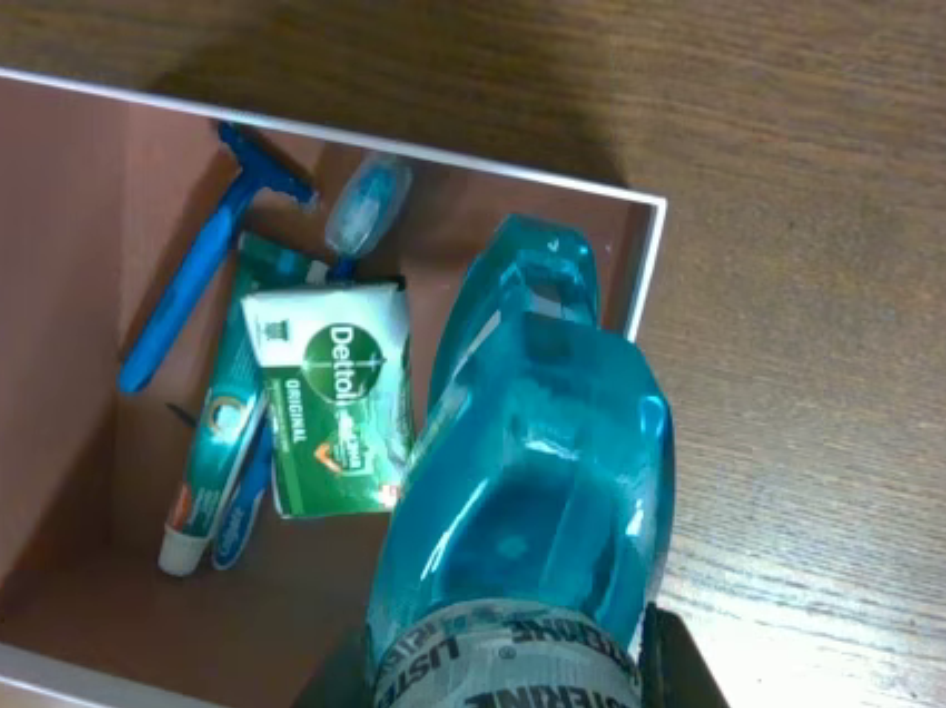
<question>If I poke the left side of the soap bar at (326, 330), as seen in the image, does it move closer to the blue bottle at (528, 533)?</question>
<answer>yes</answer>
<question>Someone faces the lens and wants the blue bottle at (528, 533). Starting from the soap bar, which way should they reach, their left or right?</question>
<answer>left</answer>
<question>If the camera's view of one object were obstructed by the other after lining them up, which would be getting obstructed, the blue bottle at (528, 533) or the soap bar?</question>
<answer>the soap bar</answer>
